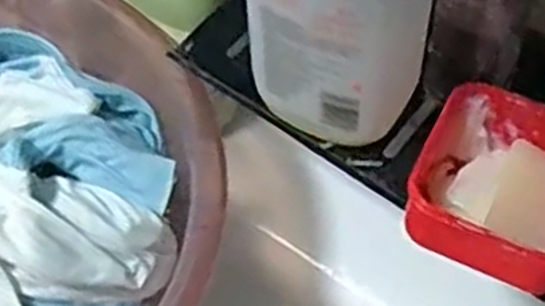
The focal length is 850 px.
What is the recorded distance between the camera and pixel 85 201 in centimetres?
49.4

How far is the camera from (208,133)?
506 mm

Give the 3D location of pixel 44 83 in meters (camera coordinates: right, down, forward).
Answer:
(-0.141, -0.043, 0.540)

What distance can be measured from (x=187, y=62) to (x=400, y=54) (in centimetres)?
14.1

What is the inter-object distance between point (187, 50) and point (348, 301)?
0.710 feet

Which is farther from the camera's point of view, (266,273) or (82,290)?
(266,273)

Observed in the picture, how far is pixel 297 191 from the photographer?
625 millimetres

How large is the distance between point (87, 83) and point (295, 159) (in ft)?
0.54

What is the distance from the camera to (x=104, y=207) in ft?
1.62

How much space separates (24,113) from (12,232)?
0.289 feet

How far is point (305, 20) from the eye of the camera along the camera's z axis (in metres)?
0.39

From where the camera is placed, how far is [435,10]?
41.9 cm

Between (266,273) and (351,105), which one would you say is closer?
(351,105)

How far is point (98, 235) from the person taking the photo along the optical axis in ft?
1.59

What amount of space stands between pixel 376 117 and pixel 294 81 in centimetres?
4.6

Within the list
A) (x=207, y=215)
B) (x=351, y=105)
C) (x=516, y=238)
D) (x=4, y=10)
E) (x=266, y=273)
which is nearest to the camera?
(x=516, y=238)

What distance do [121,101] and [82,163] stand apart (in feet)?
0.17

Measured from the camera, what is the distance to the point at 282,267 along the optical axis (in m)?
0.60

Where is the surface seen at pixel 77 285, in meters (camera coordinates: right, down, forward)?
(-0.110, 0.075, 0.494)

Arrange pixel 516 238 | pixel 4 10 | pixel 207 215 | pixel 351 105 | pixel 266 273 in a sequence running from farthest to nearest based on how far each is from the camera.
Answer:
pixel 4 10 → pixel 266 273 → pixel 207 215 → pixel 351 105 → pixel 516 238

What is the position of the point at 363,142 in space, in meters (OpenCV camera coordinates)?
(0.047, -0.005, 0.444)

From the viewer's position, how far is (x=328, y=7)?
37.5 centimetres

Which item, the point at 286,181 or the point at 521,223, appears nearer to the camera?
the point at 521,223
